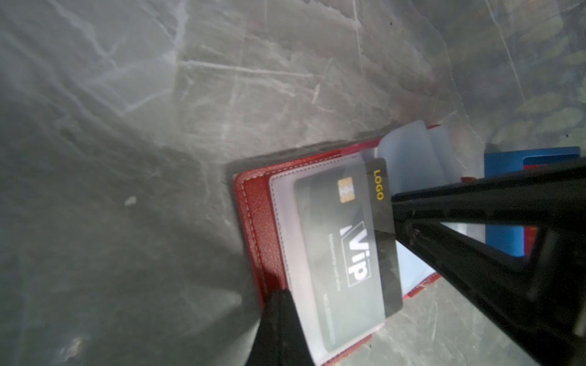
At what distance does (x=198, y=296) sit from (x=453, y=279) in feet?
0.363

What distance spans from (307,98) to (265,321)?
96 mm

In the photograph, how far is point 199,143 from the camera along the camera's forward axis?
0.084 m

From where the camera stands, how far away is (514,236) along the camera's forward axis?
0.181m

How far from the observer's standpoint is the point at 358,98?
0.122 meters

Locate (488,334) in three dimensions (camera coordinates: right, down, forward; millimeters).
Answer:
(199, 135, 198)

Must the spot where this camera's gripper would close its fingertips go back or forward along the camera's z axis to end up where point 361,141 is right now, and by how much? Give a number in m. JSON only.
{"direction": "forward", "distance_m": 0.029}

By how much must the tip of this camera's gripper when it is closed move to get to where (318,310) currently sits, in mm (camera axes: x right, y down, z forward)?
(18, 7, 7)

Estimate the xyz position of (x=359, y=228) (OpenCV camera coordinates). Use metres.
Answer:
(0.040, 0.022, 0.108)

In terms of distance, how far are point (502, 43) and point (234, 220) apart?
316 millimetres

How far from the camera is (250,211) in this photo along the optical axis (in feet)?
0.298

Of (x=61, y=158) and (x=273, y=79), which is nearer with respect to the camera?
(x=61, y=158)

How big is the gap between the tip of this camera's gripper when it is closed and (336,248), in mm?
36

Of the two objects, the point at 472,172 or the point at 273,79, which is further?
the point at 472,172

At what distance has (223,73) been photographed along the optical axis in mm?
88

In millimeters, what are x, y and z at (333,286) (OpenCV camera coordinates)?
(26, 48, 104)

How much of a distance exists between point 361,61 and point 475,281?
118mm

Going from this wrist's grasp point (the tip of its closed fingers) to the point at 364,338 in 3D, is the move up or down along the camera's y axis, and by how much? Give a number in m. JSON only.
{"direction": "down", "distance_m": 0.035}

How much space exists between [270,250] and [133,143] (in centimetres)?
6.7

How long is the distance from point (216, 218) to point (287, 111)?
5.8 cm

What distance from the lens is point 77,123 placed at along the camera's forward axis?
0.221ft

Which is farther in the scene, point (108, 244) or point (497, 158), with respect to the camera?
point (497, 158)

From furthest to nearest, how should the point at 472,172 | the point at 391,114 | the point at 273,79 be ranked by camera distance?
the point at 472,172, the point at 391,114, the point at 273,79

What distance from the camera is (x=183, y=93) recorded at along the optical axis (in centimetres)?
8.1

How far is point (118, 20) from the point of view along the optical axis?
72 millimetres

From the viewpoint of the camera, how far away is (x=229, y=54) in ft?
0.293

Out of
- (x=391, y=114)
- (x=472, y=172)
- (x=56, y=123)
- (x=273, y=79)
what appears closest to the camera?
(x=56, y=123)
